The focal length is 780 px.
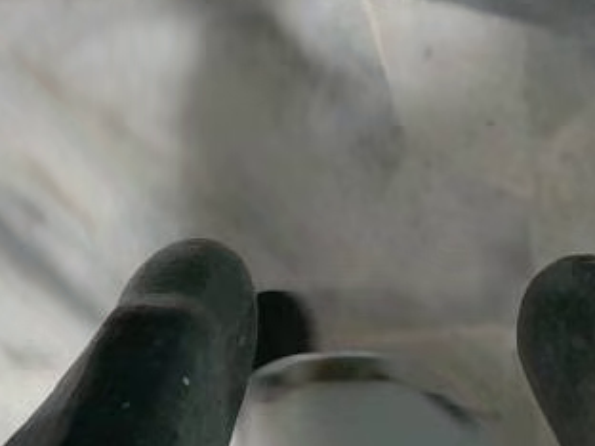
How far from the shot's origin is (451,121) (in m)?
0.670

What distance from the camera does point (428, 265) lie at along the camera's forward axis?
0.662 metres

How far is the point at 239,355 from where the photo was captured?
3.61 inches

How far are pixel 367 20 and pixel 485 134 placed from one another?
14.4 centimetres

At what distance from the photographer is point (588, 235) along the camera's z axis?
671 mm

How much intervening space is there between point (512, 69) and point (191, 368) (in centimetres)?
65.3

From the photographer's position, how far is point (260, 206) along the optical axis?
0.661 metres

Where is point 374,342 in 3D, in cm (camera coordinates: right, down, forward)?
(6.6, 10.3, 66.0)

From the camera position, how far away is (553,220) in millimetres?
670

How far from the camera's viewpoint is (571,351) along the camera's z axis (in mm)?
87

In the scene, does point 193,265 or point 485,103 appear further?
point 485,103

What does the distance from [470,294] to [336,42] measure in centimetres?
24.7

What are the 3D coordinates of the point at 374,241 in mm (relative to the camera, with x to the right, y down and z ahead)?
(67, 16, 662)

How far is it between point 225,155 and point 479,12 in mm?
257

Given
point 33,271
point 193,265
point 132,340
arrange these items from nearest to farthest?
point 132,340 < point 193,265 < point 33,271

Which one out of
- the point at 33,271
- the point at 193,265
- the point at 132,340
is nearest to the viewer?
the point at 132,340

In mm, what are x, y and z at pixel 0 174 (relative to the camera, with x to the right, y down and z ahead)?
(-248, -40, 658)

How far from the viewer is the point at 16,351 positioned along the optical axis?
652 millimetres

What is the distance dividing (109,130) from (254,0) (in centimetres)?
16.7

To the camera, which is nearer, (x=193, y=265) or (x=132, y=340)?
(x=132, y=340)

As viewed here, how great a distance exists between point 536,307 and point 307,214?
565 mm

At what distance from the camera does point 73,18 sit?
26.16 inches

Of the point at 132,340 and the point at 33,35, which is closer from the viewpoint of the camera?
the point at 132,340
